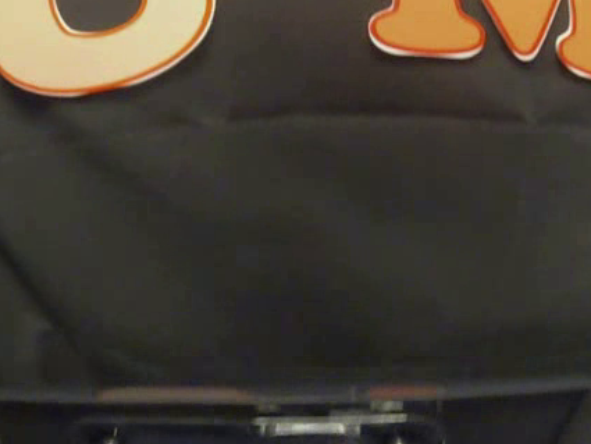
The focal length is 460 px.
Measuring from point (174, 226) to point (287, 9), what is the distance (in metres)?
0.30

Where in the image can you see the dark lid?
(270, 419)

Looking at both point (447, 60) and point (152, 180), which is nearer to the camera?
point (447, 60)

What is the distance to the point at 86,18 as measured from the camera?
0.41m

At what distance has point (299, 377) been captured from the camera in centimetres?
58.8

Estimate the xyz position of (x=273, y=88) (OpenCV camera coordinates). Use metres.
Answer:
(-0.018, -0.155, 0.440)

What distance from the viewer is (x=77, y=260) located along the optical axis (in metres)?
0.53

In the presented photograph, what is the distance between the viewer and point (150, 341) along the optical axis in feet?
1.89

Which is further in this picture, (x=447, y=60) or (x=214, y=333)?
(x=214, y=333)

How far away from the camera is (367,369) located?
577mm

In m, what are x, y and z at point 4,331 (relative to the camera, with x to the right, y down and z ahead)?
(-0.431, 0.170, 0.561)

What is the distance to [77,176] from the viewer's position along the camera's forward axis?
485mm

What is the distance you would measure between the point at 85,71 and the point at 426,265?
0.45 m

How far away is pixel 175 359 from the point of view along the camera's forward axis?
58.8 centimetres

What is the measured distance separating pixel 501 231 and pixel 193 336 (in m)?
0.41

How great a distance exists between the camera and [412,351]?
0.56 m

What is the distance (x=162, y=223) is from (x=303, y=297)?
0.634 ft
